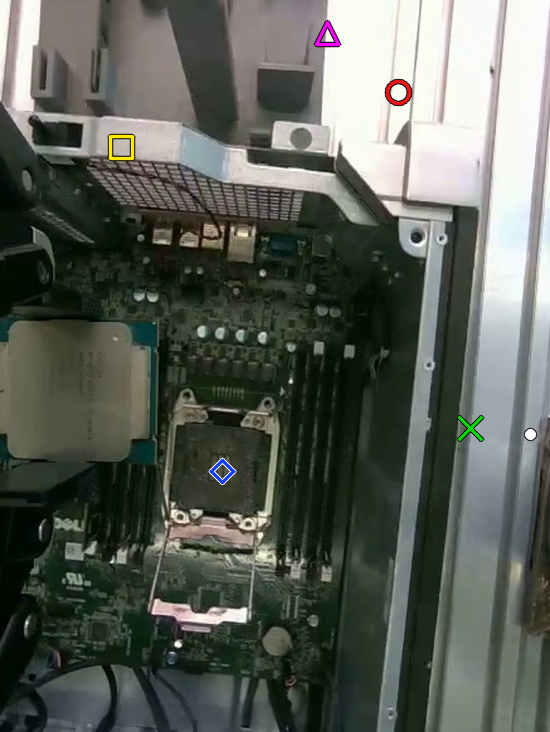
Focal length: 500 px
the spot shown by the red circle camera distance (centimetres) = 37.4
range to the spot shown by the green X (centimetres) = 37.8
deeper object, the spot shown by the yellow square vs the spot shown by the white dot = spot shown by the white dot
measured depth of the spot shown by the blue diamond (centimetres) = 35.5
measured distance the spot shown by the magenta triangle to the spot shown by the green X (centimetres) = 31.9
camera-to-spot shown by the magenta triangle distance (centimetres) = 37.3
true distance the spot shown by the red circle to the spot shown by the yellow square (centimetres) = 27.9
